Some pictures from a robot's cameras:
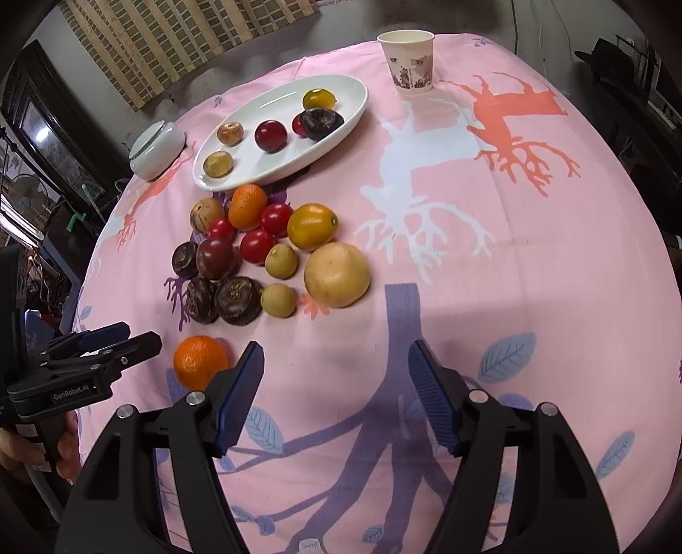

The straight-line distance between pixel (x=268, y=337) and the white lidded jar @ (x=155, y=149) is 0.46 m.
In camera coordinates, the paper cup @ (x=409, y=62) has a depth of 0.23 m.
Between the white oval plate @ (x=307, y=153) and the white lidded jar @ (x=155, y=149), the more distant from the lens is the white lidded jar.
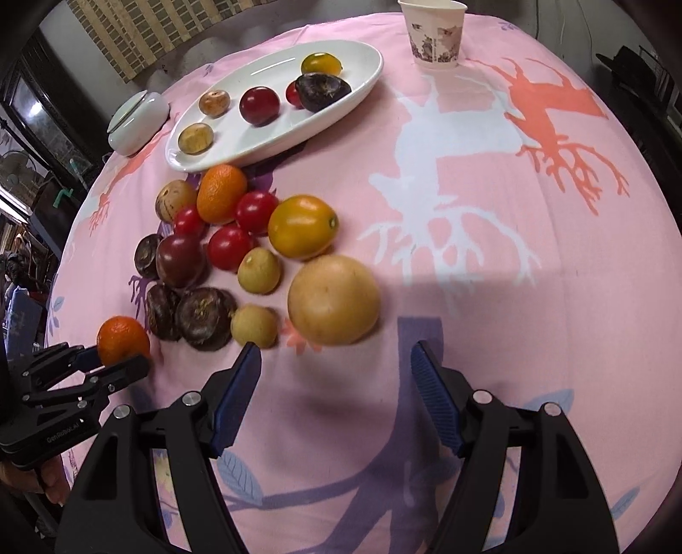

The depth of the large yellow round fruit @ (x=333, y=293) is 0.12 m.
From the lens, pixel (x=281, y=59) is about 0.26 m away.
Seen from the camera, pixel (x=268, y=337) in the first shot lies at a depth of 0.20 m.
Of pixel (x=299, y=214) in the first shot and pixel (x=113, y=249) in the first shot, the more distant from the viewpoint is pixel (x=113, y=249) in the first shot.
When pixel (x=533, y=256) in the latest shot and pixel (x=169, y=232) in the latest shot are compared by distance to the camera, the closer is pixel (x=533, y=256) in the latest shot.
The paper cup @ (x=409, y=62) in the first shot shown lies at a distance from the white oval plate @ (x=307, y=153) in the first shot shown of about 0.18 m.
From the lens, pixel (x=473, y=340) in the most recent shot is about 0.12 m away.
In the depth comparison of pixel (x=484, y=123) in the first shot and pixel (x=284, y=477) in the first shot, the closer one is pixel (x=284, y=477) in the first shot.
